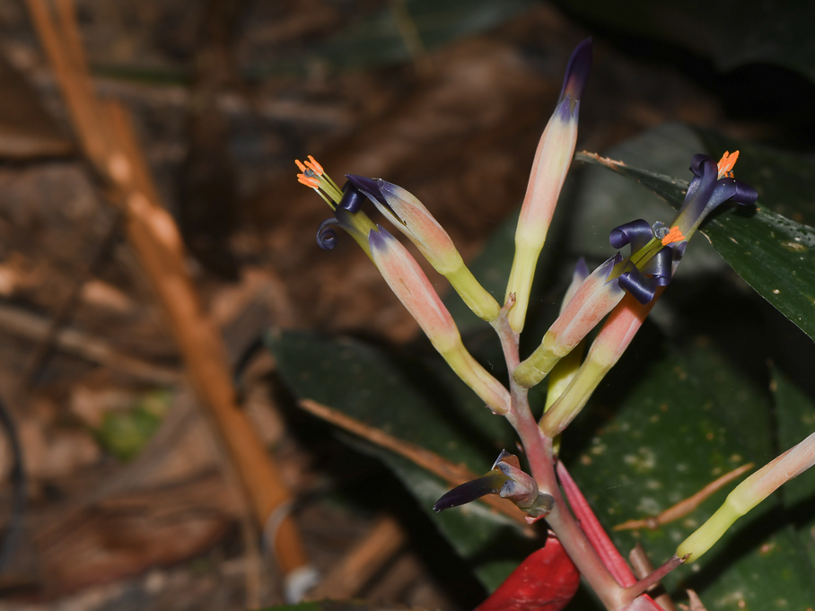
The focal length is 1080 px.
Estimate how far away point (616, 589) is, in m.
0.188
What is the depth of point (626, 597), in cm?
18.7
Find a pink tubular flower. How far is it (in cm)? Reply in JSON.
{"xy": [547, 182], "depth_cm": 17.6}
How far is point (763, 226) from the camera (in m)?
0.201
